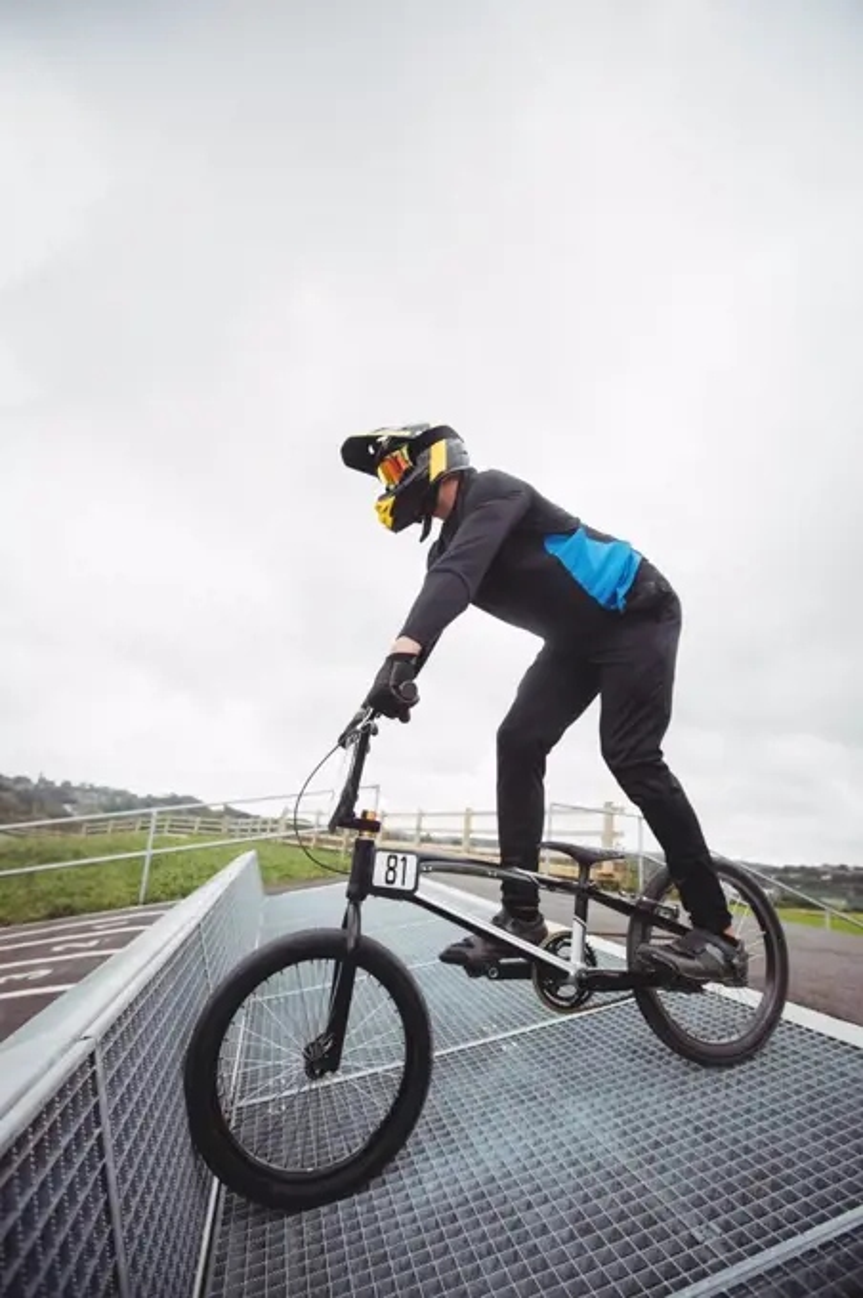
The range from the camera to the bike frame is one hundred fifty-six centimetres.
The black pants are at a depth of one hundred sixty-six centimetres.
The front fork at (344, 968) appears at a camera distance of one hundred thirty centimetres.
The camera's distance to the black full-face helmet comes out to one hundred seventy-two centimetres.
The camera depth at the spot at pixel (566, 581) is one hundred sixty-eight centimetres.
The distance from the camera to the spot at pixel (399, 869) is one hundred forty-four centimetres.
